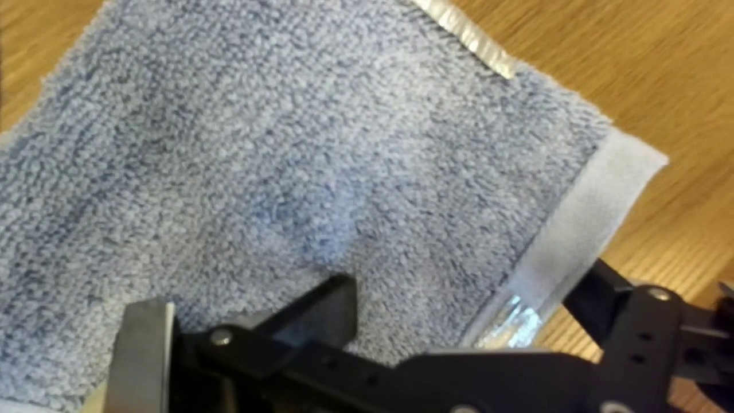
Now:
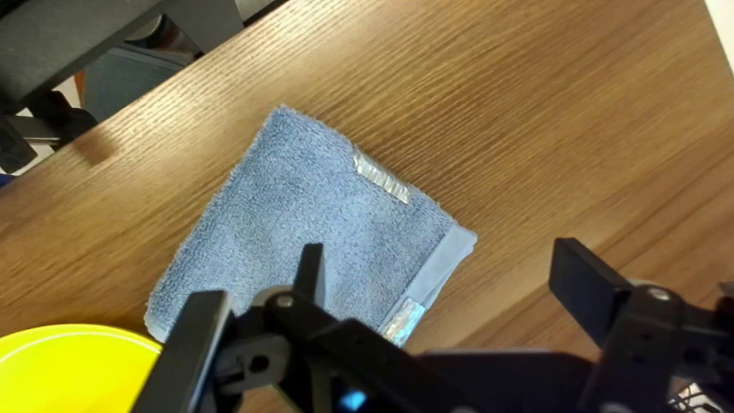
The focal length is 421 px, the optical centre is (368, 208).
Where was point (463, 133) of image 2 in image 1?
out of view
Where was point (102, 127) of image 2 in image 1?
out of view
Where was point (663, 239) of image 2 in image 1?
out of view
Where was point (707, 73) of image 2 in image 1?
out of view
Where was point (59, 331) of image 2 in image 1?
out of view
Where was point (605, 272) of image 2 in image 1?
on the gripper
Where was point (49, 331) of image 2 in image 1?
out of view
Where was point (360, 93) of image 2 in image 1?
out of view
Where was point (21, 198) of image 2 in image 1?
out of view
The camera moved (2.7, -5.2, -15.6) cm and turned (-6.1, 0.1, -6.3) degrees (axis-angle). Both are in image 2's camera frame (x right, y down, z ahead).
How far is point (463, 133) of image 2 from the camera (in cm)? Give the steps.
Same point in image 1: out of view, so can't triangulate
Depth ≈ 31.0 cm
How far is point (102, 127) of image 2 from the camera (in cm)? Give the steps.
Same point in image 1: out of view, so can't triangulate
Depth ≈ 26.5 cm
